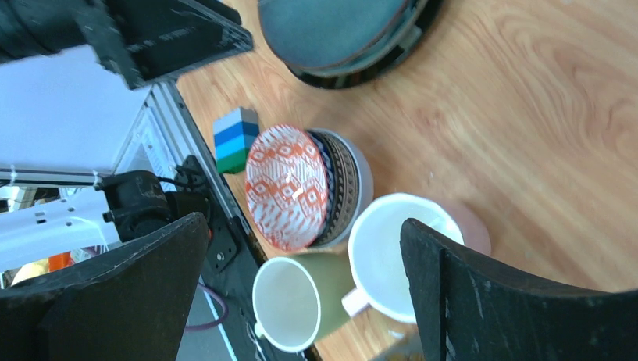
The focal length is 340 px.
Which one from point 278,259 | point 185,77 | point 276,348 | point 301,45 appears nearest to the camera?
point 278,259

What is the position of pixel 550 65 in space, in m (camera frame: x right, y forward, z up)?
(0.187, 0.270, 0.093)

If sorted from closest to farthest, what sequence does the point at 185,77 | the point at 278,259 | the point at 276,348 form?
the point at 278,259 < the point at 276,348 < the point at 185,77

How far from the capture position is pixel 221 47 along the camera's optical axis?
0.224 m

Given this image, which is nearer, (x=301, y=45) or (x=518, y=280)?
(x=518, y=280)

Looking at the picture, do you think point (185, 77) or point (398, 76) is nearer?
point (398, 76)

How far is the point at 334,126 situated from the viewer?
1.304 ft

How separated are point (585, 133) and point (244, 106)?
1.329 ft

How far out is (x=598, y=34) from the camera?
0.830 ft

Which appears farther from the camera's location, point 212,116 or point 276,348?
point 212,116

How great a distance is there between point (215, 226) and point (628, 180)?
47.2cm

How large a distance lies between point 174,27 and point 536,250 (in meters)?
0.313

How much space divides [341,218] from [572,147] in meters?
0.189

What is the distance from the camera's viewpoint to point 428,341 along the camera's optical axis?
0.110 m

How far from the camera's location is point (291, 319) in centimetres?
32.1

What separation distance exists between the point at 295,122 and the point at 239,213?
0.169 meters

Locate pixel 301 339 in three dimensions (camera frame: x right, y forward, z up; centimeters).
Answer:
(-1.6, 29.4, -14.0)

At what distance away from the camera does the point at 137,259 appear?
9.3cm

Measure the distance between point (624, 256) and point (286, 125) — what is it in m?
0.275

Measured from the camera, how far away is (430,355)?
108 millimetres

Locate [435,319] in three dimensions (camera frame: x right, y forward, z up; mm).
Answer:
(36, 104, -43)

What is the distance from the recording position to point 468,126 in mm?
307

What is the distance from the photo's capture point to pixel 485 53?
301mm
